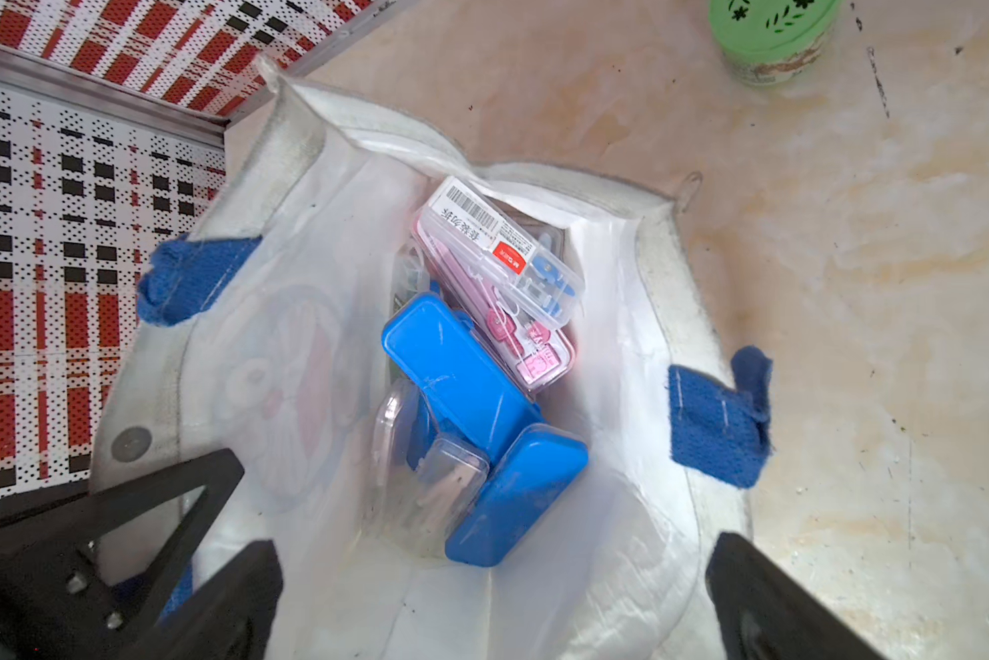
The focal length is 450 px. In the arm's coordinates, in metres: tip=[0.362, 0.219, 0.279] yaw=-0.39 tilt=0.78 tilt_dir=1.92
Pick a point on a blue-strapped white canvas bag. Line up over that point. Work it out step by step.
Blue-strapped white canvas bag: pixel (297, 151)
Where the gripper would land: (651, 454)
Offset right in the image ≈ -0.118 m
Offset up in the image ≈ 0.126 m
Image right, in the arm's axes = (cos(yaw), sin(yaw)) = (cos(-0.39), sin(-0.39)) = (0.925, -0.380)
Image up, in the arm's axes = (-sin(yaw), cos(yaw)) = (0.380, 0.925)
Move = offset right * image right + offset up * image up = -0.118 * (0.925, -0.380) + 0.126 * (0.380, 0.925) = (-0.061, 0.161) m
Goal = tip + move = (0.362, 0.219) + (-0.061, 0.161) = (0.301, 0.380) m
Length of the move = sqrt((-0.061)^2 + 0.161^2) = 0.172 m
Lined up to begin with (within 0.02 m)? 0.172 >= 0.02, so no
